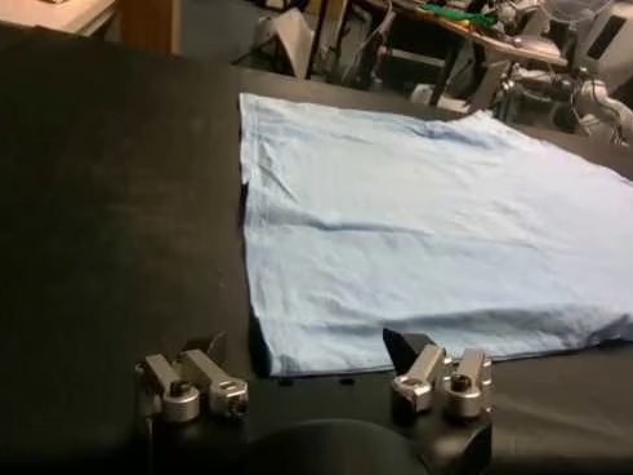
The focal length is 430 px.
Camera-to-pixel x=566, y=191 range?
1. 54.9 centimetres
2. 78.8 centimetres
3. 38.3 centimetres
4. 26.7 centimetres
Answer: 1
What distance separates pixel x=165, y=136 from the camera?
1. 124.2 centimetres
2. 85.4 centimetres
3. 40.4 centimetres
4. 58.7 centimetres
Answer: 3
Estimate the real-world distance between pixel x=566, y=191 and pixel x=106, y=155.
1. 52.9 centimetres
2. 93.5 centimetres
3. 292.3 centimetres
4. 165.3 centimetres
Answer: 1
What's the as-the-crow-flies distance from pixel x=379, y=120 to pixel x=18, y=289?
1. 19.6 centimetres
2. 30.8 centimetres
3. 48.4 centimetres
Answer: 3
